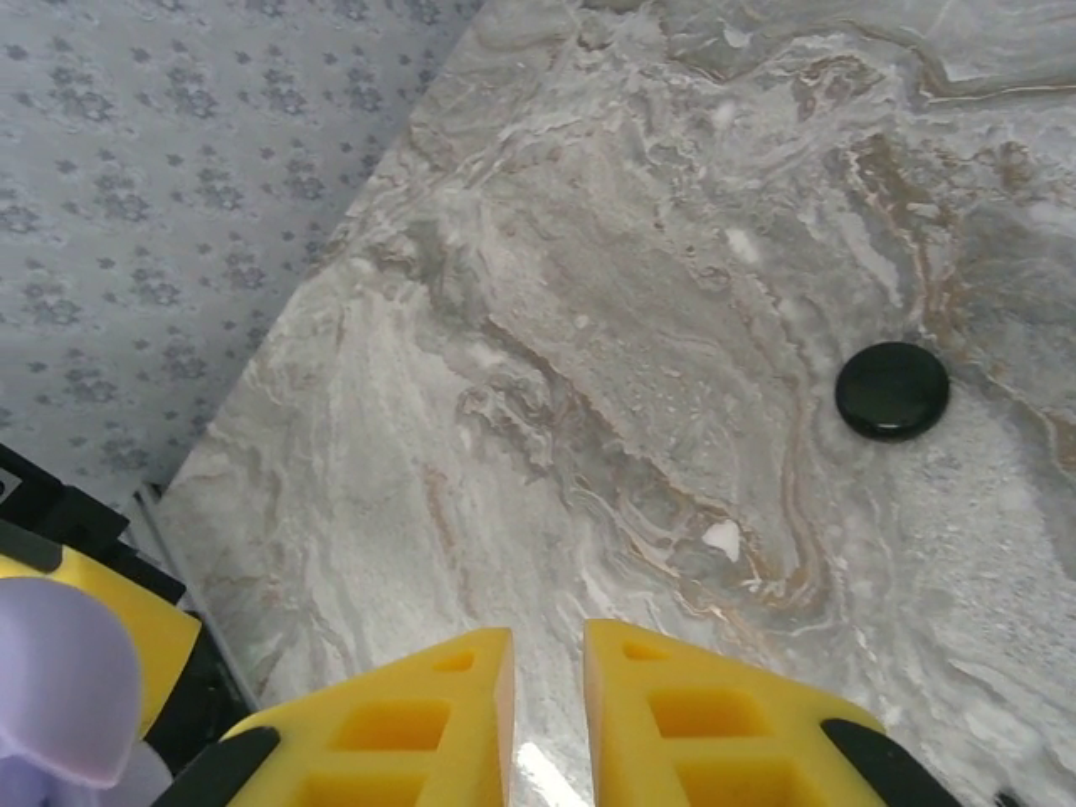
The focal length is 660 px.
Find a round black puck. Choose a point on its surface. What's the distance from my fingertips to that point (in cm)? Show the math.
Where the fingertips would meet: at (547, 652), depth ≈ 9.3 cm
Round black puck: at (893, 390), depth ≈ 30.2 cm
Forward = object depth - fingertip depth = 30.2 - 9.3 = 20.9 cm
Right of the fingertips ≈ 16.3 cm
Down from the fingertips ≈ -4.2 cm
Straight-line distance = √(forward² + right² + down²) = √(20.9² + 16.3² + (-4.2)²) = 26.8 cm
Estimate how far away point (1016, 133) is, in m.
0.334
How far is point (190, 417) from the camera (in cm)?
72.0
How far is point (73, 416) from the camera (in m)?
0.642
